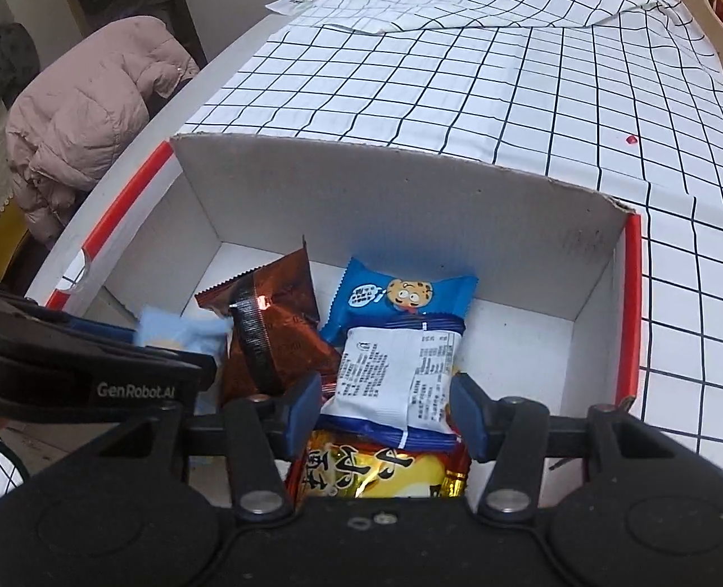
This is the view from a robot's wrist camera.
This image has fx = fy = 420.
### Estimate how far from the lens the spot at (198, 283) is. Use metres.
about 0.307 meters

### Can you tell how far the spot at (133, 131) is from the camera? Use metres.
about 0.771 meters

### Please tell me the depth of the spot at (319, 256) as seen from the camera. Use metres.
about 0.294 meters

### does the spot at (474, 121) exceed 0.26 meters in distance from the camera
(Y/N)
Y

